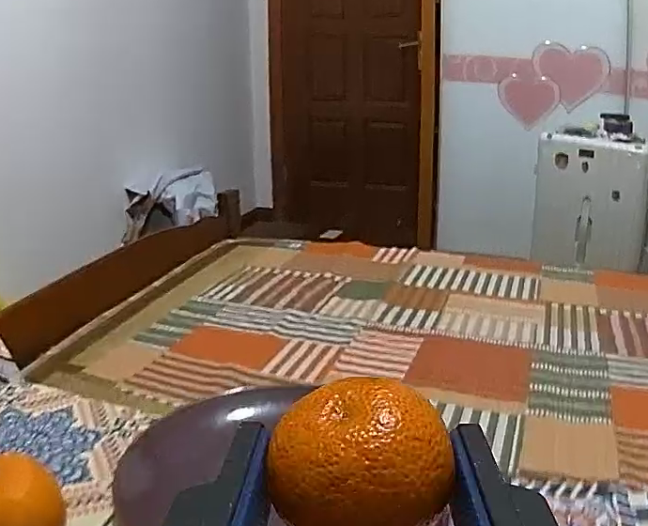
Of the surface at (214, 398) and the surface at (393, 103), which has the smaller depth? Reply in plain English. The nearer one is the surface at (214, 398).
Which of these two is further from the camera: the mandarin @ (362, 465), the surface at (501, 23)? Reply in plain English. The surface at (501, 23), by depth.
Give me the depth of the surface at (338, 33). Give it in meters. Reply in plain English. Roughly 2.70 m from the viewpoint.
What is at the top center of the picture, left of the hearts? It is a dark brown wooden door.
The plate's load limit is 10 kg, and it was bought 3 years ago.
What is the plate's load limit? 10 kg
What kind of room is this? Bedroom
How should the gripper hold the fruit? Gently, without squeezing hard.
